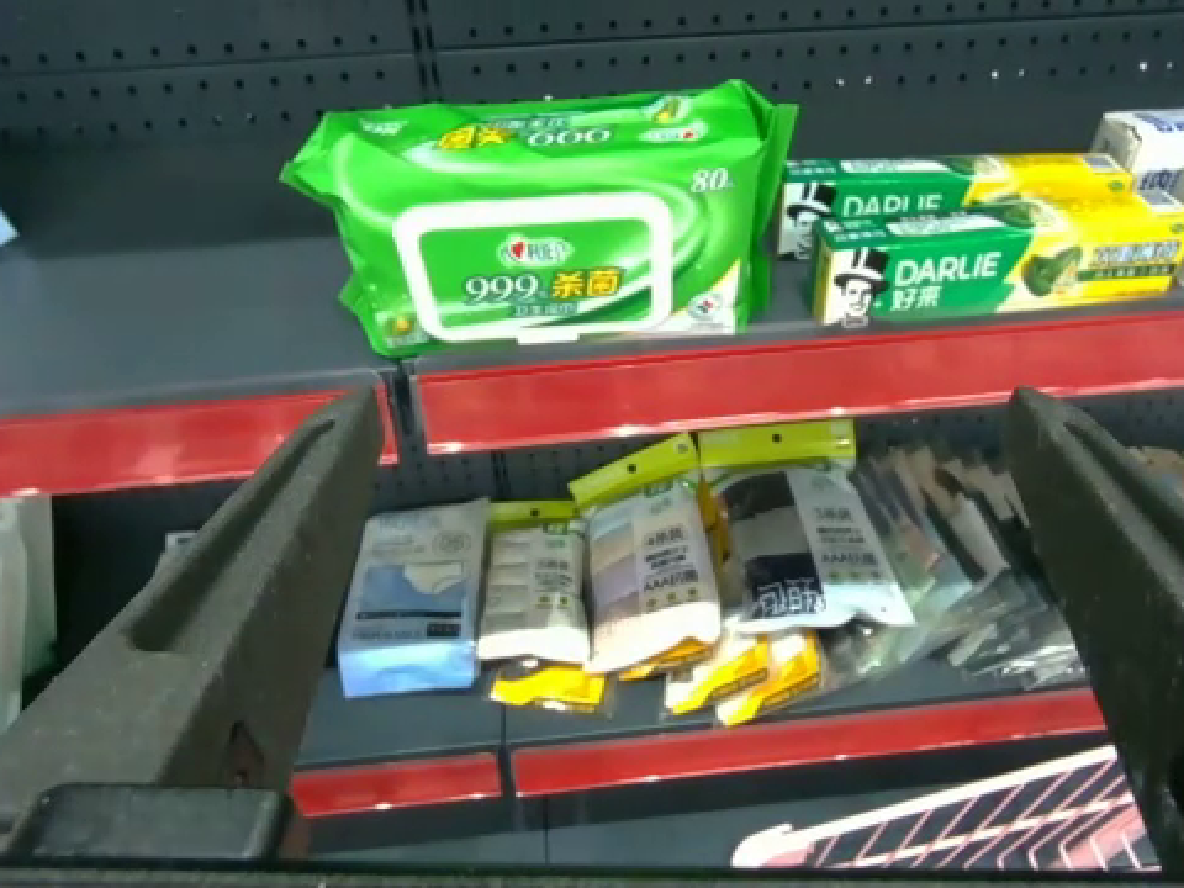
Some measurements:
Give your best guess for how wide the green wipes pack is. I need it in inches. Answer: About 4.4 inches.
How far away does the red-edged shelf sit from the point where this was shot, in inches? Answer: About 15.9 inches.
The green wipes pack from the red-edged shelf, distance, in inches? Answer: About 9.3 inches.
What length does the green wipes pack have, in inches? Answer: About 7.9 inches.
